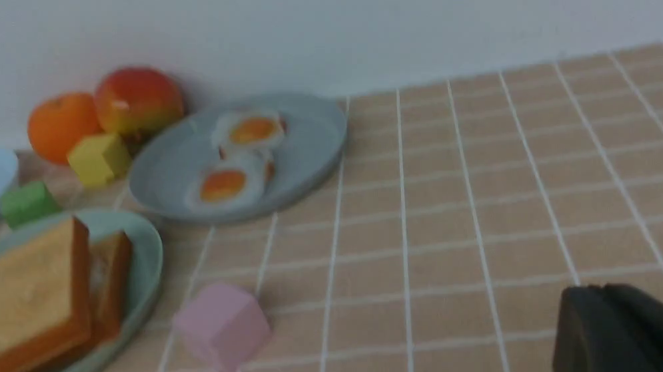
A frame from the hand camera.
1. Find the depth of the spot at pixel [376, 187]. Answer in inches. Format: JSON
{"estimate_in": 17.9}
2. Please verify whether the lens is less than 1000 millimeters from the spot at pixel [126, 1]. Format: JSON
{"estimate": true}
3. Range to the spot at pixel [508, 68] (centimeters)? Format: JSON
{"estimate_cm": 55.7}
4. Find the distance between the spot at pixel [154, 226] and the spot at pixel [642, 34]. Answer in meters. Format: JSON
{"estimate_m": 0.449}
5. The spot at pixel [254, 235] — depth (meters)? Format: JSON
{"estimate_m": 0.442}
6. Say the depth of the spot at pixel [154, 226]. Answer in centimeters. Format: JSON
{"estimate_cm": 48.2}
